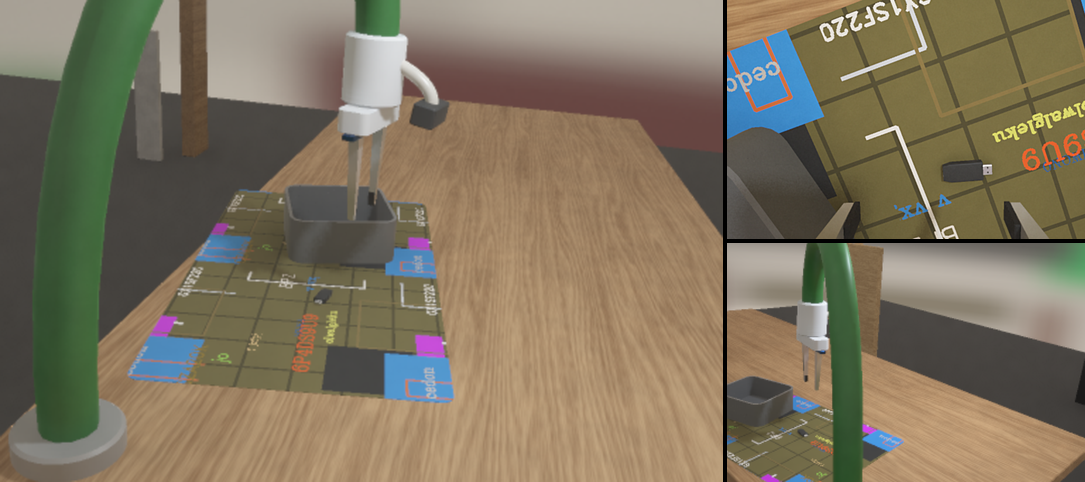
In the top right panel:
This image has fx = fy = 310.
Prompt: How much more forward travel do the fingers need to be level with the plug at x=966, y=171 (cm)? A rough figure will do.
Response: Moving straight along its axis, the tool tip reaches the level of the plug at x=966, y=171 after 10 centimeters.

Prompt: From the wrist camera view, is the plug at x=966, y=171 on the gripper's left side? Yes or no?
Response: No

